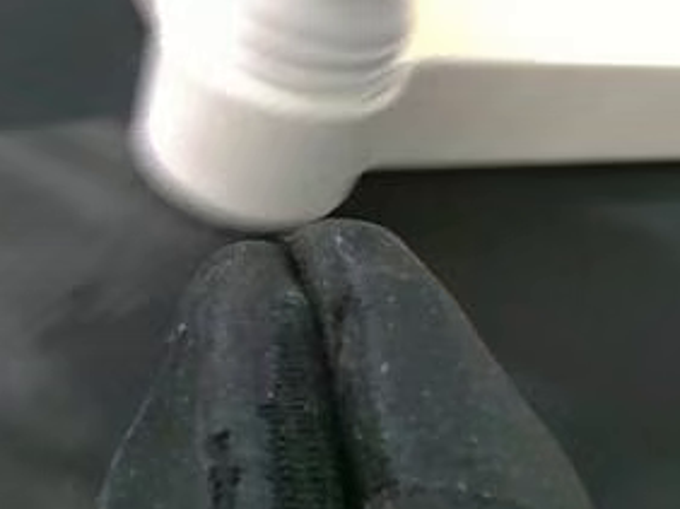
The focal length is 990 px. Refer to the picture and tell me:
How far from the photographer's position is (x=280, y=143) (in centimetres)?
18.9

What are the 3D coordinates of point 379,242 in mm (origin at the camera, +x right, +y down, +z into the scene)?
(3, -1, 89)

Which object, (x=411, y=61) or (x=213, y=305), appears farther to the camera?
(x=411, y=61)

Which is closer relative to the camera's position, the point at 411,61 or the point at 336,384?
the point at 336,384

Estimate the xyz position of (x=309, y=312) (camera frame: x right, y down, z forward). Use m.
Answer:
(-0.002, 0.005, 0.079)

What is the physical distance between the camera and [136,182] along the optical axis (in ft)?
0.670

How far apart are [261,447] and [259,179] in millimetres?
132

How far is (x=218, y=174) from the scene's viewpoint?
0.194 m

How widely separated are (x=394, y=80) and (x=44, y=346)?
0.288 ft

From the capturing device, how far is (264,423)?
6.6 centimetres

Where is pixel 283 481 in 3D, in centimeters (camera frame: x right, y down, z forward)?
(-0.4, 1.4, 6.3)

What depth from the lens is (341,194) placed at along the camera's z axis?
0.201 metres

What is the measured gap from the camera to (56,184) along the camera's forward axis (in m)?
0.198

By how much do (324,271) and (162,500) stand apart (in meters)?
0.026

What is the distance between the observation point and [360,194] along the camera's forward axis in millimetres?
210

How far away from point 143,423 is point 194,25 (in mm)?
132

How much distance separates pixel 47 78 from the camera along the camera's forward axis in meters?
0.223

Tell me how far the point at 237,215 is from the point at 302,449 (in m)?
0.135

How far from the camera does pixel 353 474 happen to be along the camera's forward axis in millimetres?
66
